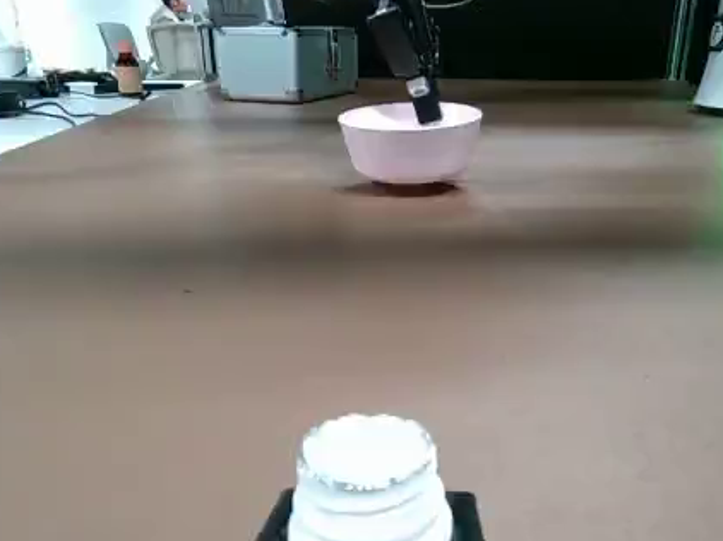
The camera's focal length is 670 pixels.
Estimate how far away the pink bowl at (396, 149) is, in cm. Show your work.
Real span ≈ 9.9 cm
Edge pixels: (346, 143), (475, 143)
Span in pixels = 475 - 346 = 129 px
Distance from the camera = focal length · real span / span in pixels = 670 · 9.9 / 129 = 51.4 cm
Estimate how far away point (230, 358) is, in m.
0.279
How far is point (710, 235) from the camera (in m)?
0.447
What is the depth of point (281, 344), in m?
0.291
